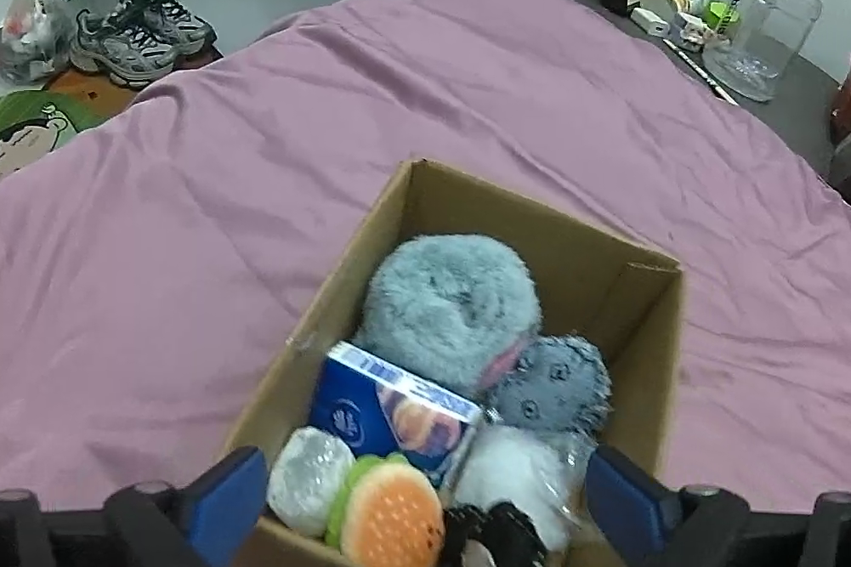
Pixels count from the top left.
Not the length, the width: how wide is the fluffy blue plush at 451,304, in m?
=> roughly 0.074 m
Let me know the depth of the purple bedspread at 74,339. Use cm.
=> roughly 30.2 cm
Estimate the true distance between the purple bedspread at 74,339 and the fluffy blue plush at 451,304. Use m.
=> roughly 0.201 m
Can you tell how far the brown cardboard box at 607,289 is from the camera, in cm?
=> roughly 31.8 cm
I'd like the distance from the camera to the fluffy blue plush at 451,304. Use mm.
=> roughly 290 mm
